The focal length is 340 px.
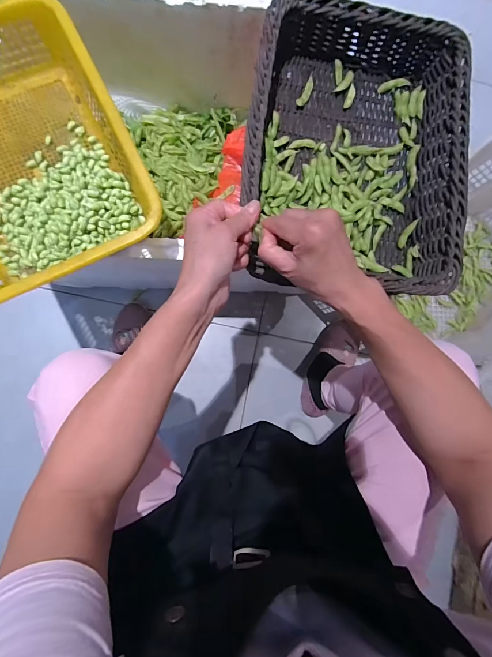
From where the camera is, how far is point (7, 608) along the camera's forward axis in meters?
0.197

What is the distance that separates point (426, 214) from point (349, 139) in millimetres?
163

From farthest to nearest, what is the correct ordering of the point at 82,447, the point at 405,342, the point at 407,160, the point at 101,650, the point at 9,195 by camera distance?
the point at 407,160 → the point at 9,195 → the point at 405,342 → the point at 82,447 → the point at 101,650

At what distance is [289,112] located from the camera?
0.531 meters

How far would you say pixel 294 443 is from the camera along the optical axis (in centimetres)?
58.6

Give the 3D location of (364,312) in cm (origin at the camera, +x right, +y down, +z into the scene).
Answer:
(11.5, -1.5, 33.4)

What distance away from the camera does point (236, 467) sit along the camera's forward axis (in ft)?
1.537

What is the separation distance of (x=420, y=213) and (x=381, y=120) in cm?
16.8

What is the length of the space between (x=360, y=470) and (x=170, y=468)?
0.794 ft

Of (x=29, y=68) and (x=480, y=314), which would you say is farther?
(x=480, y=314)

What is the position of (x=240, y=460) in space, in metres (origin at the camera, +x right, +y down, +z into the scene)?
(-0.008, 0.187, 0.489)

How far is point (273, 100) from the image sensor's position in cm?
52.6

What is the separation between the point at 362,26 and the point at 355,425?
56.3 cm

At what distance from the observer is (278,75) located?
52.4cm

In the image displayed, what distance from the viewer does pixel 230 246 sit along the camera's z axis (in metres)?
0.317

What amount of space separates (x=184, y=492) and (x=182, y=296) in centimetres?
26.0

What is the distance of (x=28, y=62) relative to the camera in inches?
19.19

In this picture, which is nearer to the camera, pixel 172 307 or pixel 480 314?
pixel 172 307

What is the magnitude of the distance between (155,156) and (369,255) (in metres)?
0.506

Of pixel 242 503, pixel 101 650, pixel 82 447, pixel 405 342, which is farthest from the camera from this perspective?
pixel 242 503

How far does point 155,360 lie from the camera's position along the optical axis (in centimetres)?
30.9

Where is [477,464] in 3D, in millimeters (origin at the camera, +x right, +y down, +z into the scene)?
(210, 123, 314)

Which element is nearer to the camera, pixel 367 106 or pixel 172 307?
pixel 172 307
